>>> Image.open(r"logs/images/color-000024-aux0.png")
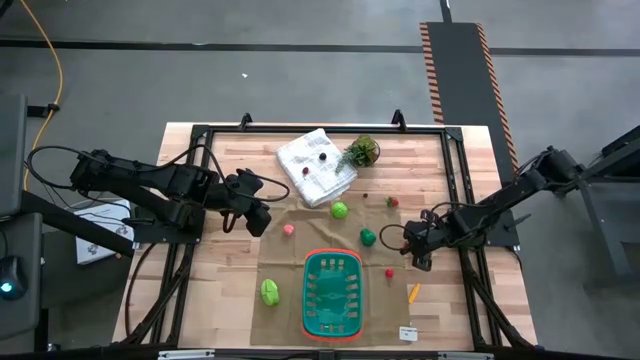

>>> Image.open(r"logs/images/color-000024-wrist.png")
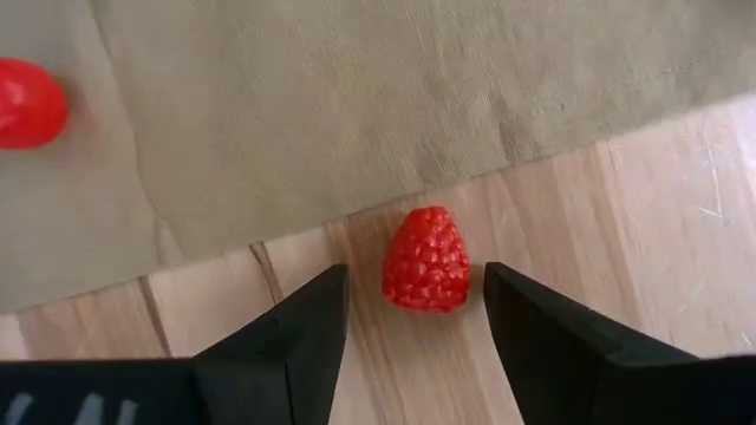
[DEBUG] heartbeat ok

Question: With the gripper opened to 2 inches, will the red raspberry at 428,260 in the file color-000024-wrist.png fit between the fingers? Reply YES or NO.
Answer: YES

